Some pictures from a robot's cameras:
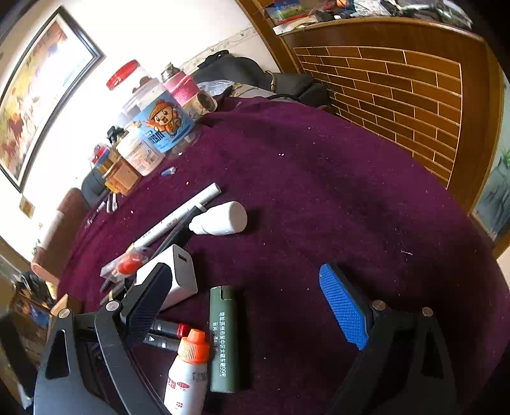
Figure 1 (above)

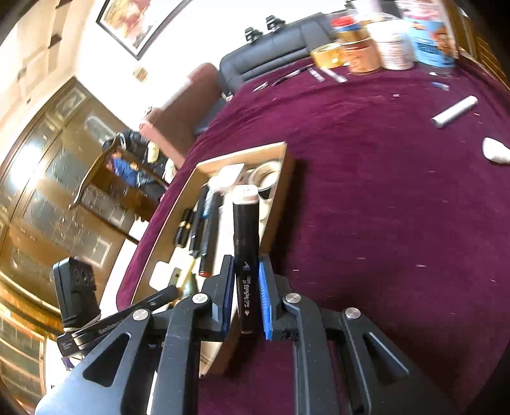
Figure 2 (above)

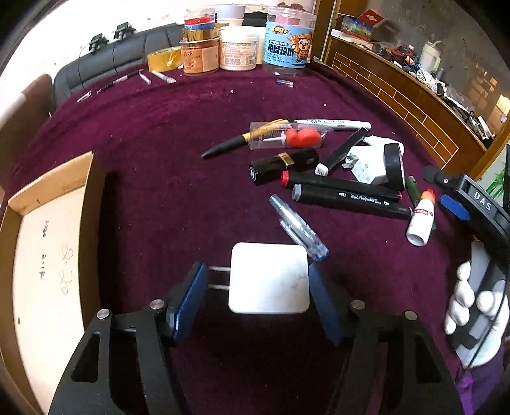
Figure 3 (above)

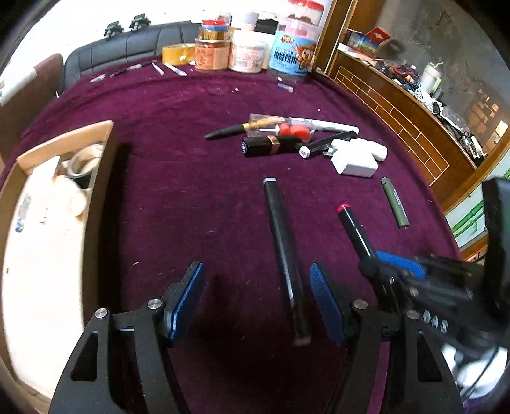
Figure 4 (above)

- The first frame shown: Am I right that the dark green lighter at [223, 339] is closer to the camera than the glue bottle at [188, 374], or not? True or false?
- False
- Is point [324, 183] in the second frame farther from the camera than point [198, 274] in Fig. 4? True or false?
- True
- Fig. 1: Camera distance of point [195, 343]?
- 0.100 m
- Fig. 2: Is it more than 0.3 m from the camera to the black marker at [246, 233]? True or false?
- False
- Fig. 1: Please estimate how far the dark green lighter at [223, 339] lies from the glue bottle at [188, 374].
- 0.035 m
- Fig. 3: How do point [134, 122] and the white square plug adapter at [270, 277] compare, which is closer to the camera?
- The white square plug adapter at [270, 277]
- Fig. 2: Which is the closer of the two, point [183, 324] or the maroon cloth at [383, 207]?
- Point [183, 324]
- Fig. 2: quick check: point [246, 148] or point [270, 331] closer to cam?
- Point [270, 331]
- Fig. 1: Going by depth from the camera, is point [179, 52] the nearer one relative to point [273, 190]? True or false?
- False
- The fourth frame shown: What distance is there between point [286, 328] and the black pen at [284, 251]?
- 0.060 m
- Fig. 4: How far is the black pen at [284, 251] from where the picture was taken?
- 0.150 m
